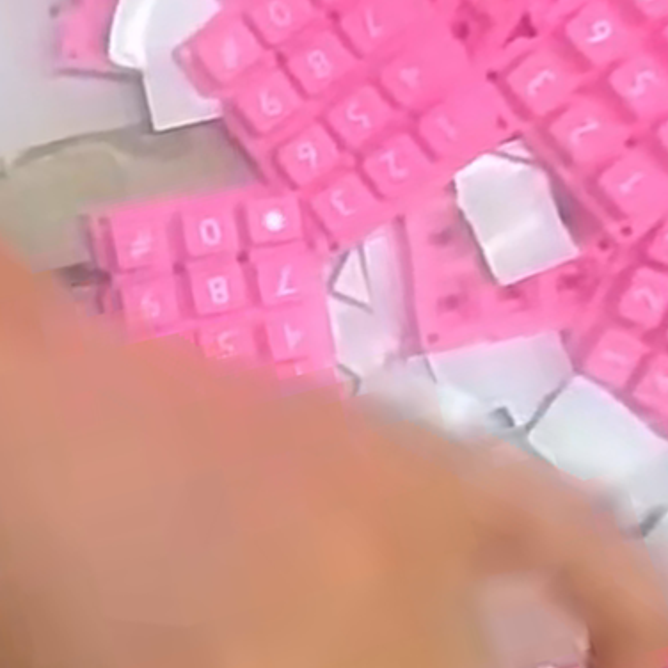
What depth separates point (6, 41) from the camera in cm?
33.2

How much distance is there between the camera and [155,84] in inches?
12.71

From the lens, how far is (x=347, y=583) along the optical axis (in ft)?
0.593

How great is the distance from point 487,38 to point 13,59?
0.358ft

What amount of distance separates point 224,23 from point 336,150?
3.8 centimetres

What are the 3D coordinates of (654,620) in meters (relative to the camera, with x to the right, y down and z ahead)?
(0.047, 0.043, 0.214)

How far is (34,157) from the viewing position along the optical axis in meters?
0.325

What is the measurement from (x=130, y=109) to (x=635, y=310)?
123mm

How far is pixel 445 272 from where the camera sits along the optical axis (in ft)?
1.072

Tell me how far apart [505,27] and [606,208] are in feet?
0.146

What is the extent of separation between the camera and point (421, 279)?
1.073 feet

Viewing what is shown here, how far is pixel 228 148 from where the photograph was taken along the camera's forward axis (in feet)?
1.075

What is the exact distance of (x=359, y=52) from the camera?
12.30 inches

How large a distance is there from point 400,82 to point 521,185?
1.41 inches

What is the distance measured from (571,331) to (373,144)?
6.3cm

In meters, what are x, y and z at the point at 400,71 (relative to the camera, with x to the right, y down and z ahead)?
(0.014, -0.055, 0.308)

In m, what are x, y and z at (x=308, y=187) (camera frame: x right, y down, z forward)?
(-0.006, -0.032, 0.318)

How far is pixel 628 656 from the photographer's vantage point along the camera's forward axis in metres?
0.217
